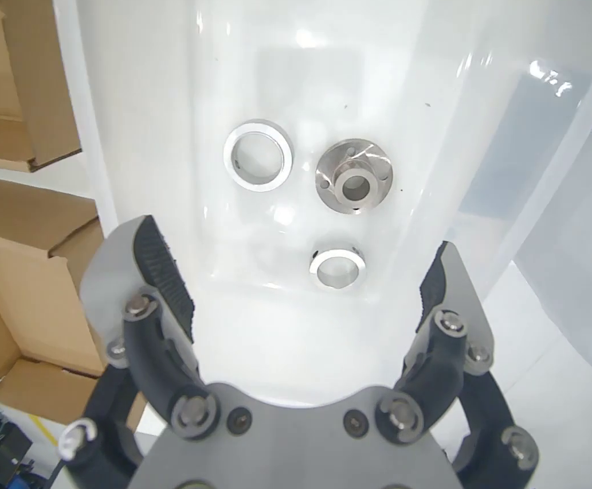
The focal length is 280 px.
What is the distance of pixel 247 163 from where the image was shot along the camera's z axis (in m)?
0.20

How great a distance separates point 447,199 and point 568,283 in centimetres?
12.2

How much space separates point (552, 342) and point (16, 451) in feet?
15.71

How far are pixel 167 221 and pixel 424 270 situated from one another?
234 mm

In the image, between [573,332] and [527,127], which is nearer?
[527,127]

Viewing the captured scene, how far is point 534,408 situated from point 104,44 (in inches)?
90.05

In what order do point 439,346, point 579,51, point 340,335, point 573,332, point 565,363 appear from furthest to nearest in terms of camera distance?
point 565,363, point 340,335, point 573,332, point 579,51, point 439,346

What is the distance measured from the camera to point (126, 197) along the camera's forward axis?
9.07 inches

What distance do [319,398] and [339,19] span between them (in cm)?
40.6

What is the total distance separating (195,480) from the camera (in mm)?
51

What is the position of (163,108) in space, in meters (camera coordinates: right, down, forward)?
(-0.095, -0.097, 0.187)

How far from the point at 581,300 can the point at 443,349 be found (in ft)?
0.71

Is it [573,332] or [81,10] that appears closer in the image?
[81,10]

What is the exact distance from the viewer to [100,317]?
3.06 inches

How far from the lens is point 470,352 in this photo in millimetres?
78

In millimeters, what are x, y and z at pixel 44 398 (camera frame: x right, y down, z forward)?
(-350, 214, 364)

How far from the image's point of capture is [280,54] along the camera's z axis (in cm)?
16.4

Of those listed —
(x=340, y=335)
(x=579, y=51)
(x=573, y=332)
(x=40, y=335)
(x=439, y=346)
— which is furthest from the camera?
(x=40, y=335)

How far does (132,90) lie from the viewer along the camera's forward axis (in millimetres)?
182

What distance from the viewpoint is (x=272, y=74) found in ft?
0.56

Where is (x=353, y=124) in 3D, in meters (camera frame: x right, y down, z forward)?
(0.040, -0.082, 0.184)

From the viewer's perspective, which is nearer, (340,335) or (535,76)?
(535,76)

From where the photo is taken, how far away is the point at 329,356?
32.4 cm
